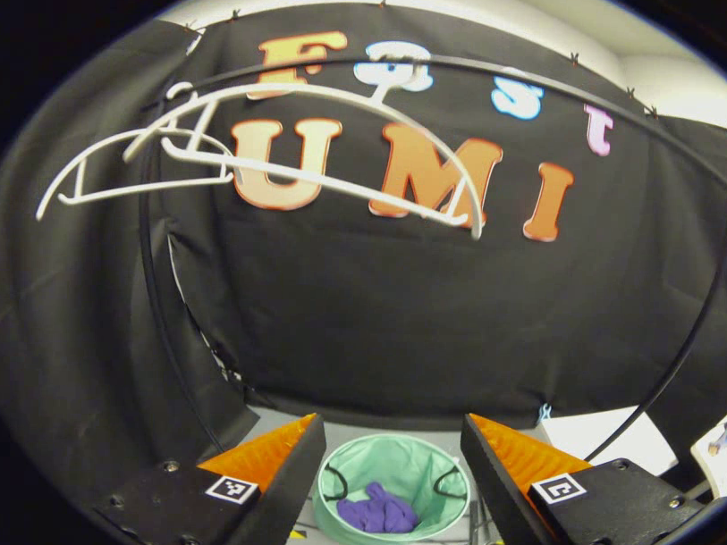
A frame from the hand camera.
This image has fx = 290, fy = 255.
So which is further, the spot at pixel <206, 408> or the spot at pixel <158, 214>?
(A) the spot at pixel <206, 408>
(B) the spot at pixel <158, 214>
(A)
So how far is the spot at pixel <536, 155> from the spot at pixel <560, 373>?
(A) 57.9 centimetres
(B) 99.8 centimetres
(B)
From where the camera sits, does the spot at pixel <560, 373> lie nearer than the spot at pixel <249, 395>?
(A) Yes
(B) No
(A)
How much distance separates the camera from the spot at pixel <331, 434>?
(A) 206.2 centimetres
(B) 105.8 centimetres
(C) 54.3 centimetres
(B)
